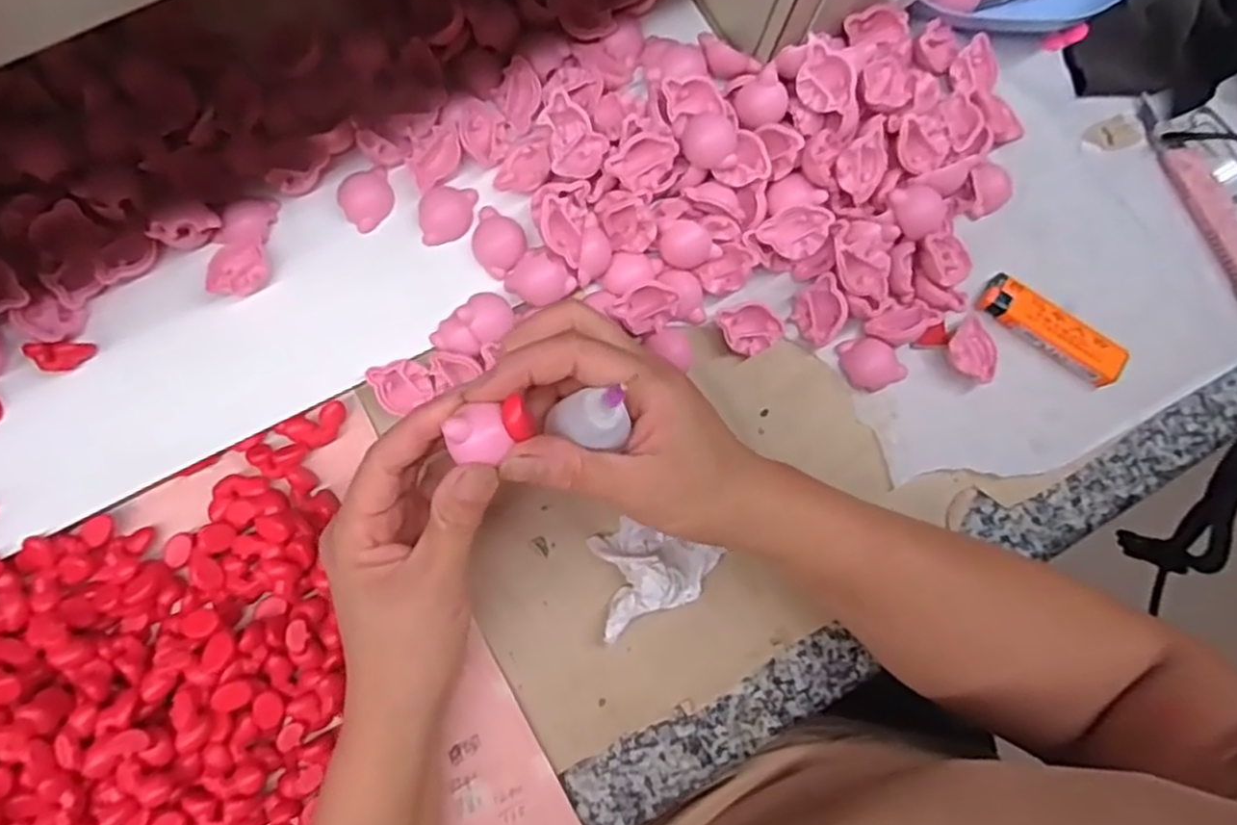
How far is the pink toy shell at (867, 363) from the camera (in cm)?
40.0
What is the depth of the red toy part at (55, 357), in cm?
36.3
